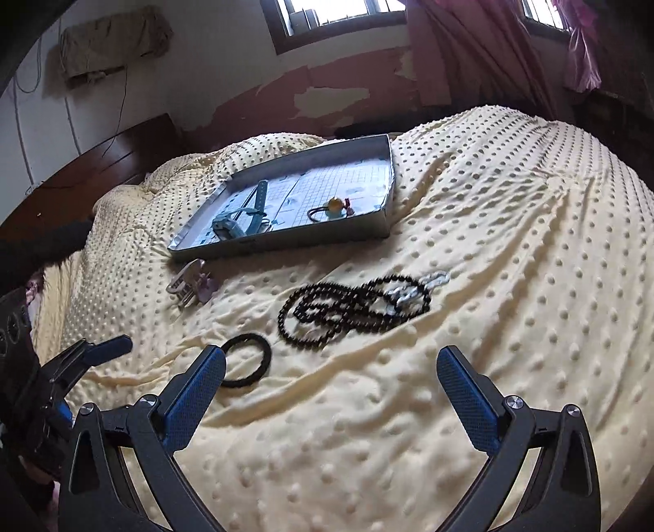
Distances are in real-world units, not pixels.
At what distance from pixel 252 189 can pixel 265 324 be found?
343 millimetres

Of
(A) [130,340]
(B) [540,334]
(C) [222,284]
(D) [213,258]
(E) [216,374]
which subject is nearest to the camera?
(E) [216,374]

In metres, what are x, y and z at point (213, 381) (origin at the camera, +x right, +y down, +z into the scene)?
(-0.049, 0.045, 0.094)

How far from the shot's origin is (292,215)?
0.337 m

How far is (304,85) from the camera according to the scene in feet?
3.141

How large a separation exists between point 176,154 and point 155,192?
2.530ft

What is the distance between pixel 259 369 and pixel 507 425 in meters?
0.151

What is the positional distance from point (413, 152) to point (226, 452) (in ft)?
1.395

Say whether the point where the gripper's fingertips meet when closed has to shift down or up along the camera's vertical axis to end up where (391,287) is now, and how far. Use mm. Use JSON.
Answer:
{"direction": "up", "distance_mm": 28}

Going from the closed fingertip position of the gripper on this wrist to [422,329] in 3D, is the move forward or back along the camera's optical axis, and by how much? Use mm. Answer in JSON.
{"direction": "forward", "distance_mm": 21}

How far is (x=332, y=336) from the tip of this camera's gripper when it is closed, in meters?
0.041

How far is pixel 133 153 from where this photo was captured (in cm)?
98.4

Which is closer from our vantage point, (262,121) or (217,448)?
(217,448)

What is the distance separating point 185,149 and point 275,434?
1.788m

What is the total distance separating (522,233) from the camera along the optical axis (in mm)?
173

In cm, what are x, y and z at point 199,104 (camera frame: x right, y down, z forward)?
(-79.6, -105.4, 112.8)

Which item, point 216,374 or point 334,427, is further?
point 334,427

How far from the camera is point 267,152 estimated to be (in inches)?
21.93

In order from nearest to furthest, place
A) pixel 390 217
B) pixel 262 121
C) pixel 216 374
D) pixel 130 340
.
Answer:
1. pixel 216 374
2. pixel 130 340
3. pixel 390 217
4. pixel 262 121

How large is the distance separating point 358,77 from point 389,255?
42.85 inches

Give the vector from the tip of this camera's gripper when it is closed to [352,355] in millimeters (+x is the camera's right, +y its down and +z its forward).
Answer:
(14, 13, 23)

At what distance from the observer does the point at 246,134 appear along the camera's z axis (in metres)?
1.226

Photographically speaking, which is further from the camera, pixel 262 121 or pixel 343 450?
pixel 262 121

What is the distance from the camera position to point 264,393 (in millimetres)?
149

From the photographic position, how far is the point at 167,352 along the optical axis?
204 mm

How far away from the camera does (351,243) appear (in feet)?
0.842

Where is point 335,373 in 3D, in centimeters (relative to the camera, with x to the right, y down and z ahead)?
(0.4, 5.9, 14.6)
